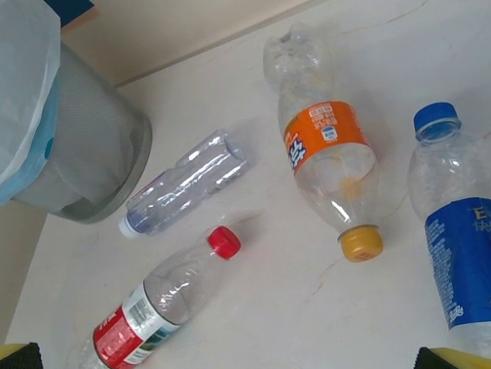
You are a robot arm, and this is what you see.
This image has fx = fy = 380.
From the camera's view, which side of the orange-label bottle at [324, 125] should I push, left or right, to slide it away from the blue-labelled bottle at [482, 283]?
1. right
2. left
=> 1.
With x increasing to the right across the image, is the x-coordinate of the orange-label bottle at [324, 125] greater than that of the blue-labelled bottle at [482, 283]?
1. no
2. yes
=> 1.
